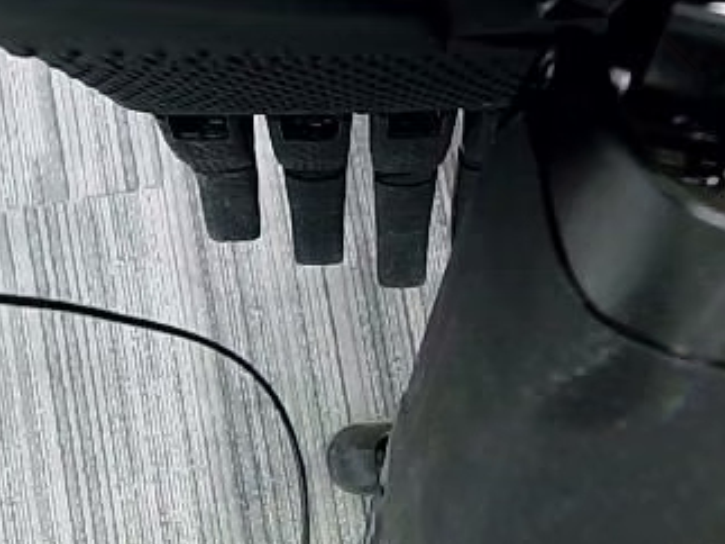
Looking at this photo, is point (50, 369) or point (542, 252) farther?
point (50, 369)

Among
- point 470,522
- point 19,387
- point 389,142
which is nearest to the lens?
point 470,522

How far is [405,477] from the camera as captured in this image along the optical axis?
7.8 centimetres

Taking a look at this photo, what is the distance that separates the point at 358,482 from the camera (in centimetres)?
53.9

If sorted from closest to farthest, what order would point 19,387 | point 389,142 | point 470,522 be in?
1. point 470,522
2. point 389,142
3. point 19,387

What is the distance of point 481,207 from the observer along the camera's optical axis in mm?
65

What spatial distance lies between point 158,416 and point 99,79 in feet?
1.675

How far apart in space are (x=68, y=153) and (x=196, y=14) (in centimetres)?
55.3

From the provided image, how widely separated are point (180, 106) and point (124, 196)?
0.504 m

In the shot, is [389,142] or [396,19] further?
[389,142]

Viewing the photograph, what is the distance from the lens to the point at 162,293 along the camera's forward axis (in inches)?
21.97

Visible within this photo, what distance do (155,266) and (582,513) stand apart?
1.736 feet

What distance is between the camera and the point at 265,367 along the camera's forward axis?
1.842ft

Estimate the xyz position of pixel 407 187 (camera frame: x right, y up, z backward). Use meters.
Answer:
(0.010, 0.019, -0.156)

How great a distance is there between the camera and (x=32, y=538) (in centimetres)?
54.1

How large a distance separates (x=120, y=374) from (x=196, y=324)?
0.070 m

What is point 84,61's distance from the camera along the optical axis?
0.073m

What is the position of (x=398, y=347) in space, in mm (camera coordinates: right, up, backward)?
(31, -62, -572)

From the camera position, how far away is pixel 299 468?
1.836ft

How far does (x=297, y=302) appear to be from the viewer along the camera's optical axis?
567mm

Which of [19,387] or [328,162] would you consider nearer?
[328,162]

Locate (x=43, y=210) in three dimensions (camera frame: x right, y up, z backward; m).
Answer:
(-0.257, 0.050, -0.554)
